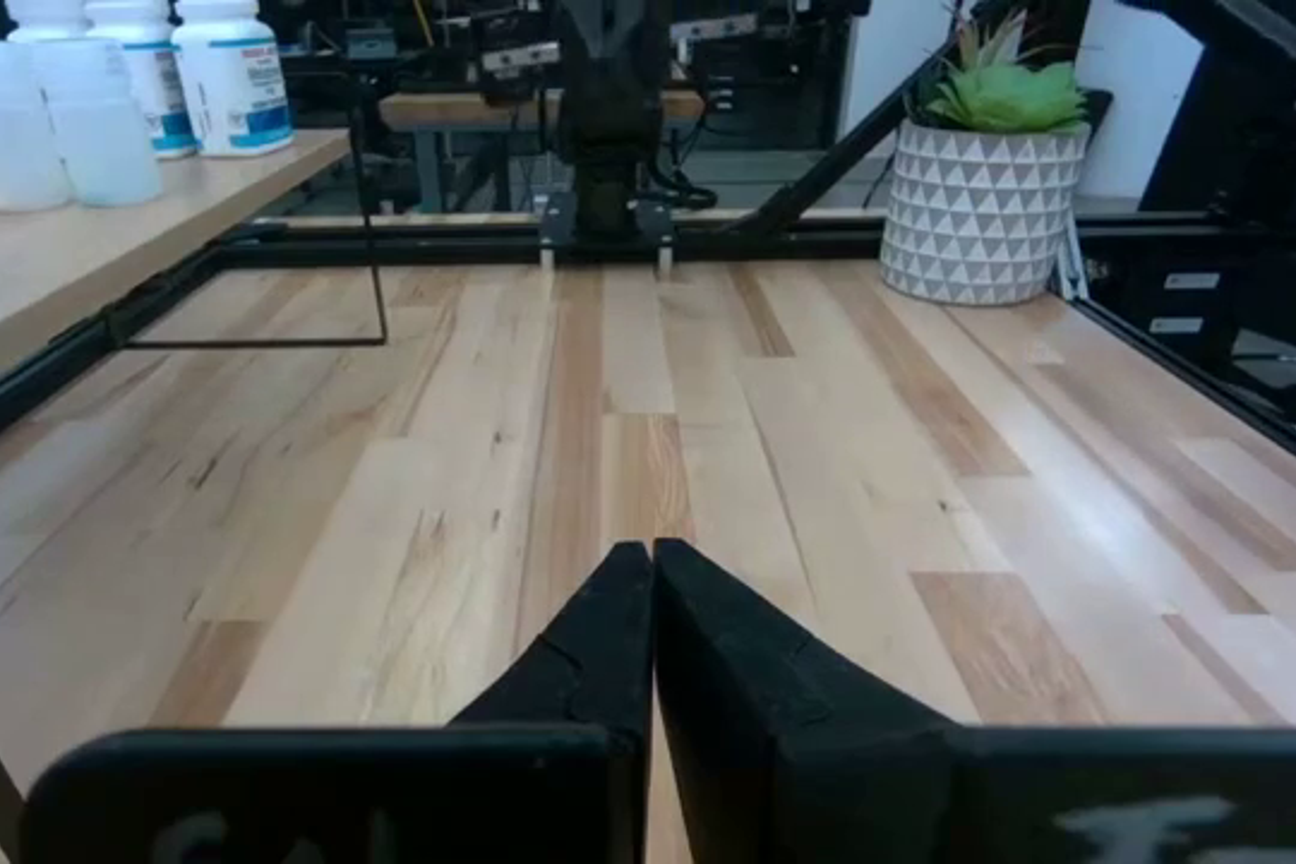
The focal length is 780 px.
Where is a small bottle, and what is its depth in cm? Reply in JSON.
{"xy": [78, 63], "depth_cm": 30.5}
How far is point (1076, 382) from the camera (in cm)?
48.2
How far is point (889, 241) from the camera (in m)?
0.633
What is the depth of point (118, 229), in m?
0.291
